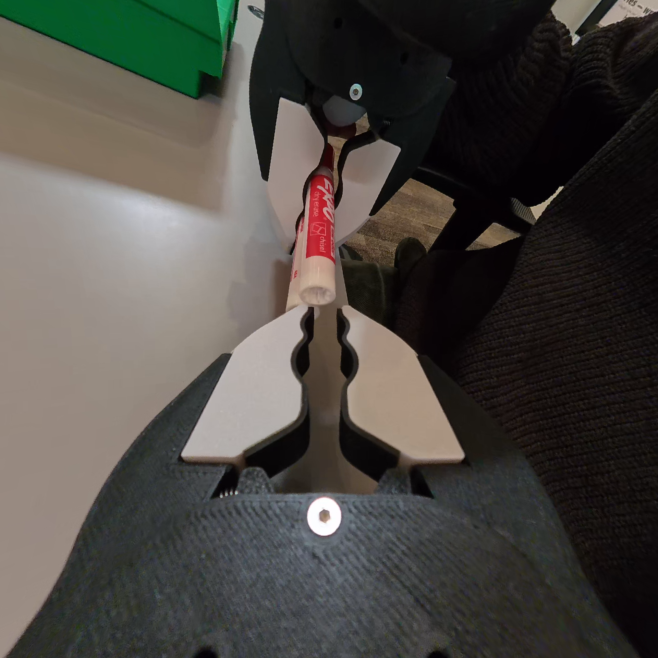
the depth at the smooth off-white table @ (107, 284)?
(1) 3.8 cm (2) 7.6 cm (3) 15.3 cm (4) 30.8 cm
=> 3
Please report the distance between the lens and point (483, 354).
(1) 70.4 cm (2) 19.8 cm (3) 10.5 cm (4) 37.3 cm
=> 2
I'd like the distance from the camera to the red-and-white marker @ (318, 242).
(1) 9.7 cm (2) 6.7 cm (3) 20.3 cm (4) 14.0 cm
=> 4
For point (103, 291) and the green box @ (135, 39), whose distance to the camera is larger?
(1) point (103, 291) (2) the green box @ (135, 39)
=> 2
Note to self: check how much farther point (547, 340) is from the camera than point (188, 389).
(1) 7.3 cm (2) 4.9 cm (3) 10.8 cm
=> 3
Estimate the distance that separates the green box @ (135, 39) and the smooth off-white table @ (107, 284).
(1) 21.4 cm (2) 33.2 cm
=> 1
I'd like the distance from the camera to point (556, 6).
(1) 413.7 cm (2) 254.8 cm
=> 2
